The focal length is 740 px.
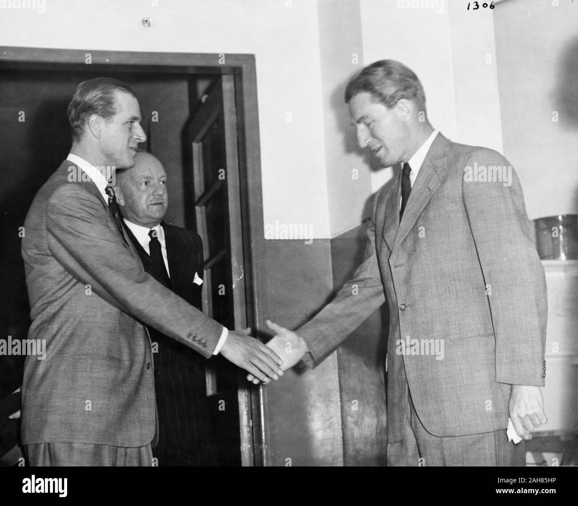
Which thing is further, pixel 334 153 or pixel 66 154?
pixel 66 154

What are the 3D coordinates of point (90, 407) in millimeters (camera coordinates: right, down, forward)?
(-626, 487, 2322)

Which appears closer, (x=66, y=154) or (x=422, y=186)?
(x=422, y=186)

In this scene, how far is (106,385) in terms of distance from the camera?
236cm

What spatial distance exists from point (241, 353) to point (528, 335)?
1.08 meters

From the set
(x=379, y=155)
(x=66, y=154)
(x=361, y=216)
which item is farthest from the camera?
(x=66, y=154)

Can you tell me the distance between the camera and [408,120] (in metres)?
2.59

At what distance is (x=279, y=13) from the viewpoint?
384cm

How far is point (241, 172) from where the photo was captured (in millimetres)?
3773

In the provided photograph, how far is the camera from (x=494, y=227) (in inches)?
86.1

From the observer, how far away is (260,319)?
362 centimetres

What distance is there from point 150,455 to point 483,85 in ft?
6.74

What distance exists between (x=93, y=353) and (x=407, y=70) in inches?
57.9

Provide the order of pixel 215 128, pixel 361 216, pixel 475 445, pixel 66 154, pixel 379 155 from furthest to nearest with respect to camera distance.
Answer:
pixel 66 154, pixel 215 128, pixel 361 216, pixel 379 155, pixel 475 445

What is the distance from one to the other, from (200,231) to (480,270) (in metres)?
2.25

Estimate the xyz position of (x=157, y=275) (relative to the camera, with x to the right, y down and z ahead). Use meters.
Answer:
(-0.65, 0.11, 3.65)

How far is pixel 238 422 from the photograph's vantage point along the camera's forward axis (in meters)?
3.65

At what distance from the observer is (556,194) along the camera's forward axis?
3.44 metres

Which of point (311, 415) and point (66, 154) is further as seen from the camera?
point (66, 154)

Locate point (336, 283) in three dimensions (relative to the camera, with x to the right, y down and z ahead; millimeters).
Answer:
(234, 150, 3643)

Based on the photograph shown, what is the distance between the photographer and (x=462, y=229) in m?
2.29

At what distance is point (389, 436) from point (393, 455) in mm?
64

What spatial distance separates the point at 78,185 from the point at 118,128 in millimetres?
367
